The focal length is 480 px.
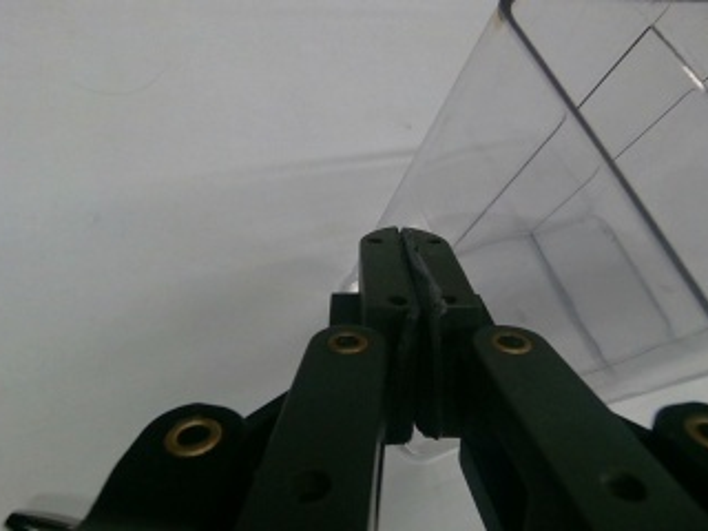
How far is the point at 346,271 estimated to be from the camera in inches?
6.42

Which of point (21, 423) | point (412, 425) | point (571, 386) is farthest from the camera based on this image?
point (21, 423)

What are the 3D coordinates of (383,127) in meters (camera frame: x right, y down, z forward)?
(0.012, -0.057, 0.199)

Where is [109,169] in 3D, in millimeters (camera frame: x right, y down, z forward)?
(-79, -31, 157)

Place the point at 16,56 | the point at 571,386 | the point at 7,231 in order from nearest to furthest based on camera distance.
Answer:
the point at 571,386, the point at 7,231, the point at 16,56

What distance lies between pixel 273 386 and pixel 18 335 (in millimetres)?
68

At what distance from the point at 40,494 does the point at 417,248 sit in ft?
0.343

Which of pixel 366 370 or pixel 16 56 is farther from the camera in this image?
pixel 16 56

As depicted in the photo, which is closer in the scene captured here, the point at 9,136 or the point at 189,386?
the point at 189,386

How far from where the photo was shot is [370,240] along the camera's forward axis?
115 millimetres

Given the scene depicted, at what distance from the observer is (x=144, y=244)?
149 mm

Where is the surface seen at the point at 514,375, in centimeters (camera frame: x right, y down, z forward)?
(2.3, 1.5, 6.7)

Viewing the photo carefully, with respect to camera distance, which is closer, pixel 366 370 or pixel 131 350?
pixel 366 370

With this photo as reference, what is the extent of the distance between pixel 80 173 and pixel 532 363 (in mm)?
148

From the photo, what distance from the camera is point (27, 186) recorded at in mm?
148

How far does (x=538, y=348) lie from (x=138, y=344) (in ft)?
0.356

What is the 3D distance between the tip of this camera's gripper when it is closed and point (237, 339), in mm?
60

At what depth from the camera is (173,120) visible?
173 mm

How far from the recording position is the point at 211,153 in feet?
0.560

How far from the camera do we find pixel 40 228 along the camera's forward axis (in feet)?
0.469

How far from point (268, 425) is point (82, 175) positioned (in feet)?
0.406

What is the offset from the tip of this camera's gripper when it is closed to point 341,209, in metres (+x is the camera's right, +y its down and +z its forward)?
(-0.017, -0.022, 0.063)

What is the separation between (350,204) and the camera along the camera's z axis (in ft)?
0.578

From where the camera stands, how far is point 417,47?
0.229m

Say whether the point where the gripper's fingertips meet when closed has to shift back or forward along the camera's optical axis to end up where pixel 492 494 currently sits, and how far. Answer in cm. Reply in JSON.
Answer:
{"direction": "back", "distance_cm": 4.1}

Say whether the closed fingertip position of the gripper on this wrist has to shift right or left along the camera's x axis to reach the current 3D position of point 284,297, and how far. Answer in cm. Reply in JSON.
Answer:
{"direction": "left", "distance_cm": 3.5}

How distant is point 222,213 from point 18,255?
0.191 ft
